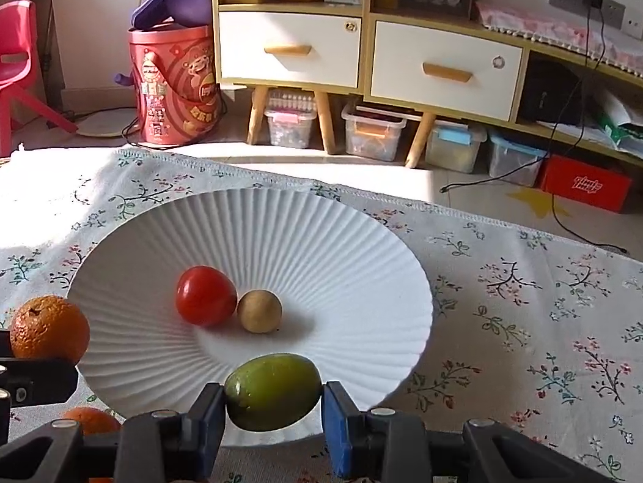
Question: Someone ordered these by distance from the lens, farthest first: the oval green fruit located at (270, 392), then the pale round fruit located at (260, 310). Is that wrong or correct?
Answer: wrong

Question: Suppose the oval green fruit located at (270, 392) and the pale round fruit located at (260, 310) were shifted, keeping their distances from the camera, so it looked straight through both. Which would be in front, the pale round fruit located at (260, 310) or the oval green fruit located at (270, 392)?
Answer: the oval green fruit

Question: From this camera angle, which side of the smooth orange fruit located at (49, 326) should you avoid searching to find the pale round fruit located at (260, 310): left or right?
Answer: left

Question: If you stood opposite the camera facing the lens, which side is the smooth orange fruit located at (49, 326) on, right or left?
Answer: right

